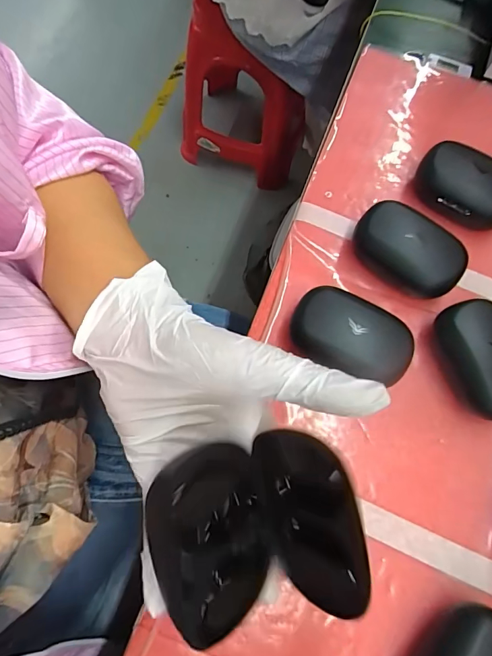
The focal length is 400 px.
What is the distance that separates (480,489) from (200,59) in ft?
3.774

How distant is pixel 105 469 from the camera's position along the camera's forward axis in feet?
1.001

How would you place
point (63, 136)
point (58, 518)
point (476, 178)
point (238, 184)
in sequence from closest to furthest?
point (58, 518), point (63, 136), point (476, 178), point (238, 184)

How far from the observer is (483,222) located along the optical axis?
330mm

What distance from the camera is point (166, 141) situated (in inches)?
54.10

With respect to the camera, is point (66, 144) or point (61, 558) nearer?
point (61, 558)

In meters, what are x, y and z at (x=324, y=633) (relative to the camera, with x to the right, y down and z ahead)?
(0.048, 0.188, 0.244)

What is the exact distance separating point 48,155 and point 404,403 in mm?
292

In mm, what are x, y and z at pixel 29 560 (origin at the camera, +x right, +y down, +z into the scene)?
(-118, 127, 217)

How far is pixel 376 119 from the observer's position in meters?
0.384

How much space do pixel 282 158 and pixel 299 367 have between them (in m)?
1.117

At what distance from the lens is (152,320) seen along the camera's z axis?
19.1 cm

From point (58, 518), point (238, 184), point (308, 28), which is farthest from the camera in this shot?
point (238, 184)

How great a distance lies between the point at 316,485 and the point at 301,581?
0.055 meters

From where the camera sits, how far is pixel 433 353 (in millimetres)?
303

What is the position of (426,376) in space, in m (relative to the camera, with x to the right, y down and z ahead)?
(0.136, 0.037, 0.299)

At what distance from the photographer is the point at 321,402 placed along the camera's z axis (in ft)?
0.554

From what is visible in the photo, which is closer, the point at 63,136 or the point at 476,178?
the point at 63,136

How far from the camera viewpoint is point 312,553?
0.192 m

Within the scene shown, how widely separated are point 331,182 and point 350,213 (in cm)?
3.4

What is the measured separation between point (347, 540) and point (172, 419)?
0.096m

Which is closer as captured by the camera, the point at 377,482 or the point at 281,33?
the point at 377,482

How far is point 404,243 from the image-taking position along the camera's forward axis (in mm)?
297
